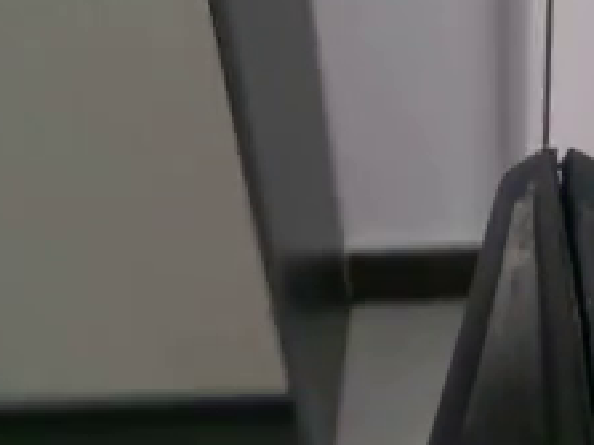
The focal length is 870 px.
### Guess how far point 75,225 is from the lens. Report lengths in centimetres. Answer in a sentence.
The estimated depth of point 75,225 from the camera is 56.5 cm.

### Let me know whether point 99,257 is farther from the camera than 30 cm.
yes

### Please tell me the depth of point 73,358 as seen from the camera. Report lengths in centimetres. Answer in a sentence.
The z-distance from the camera to point 73,358 is 63.5 cm.

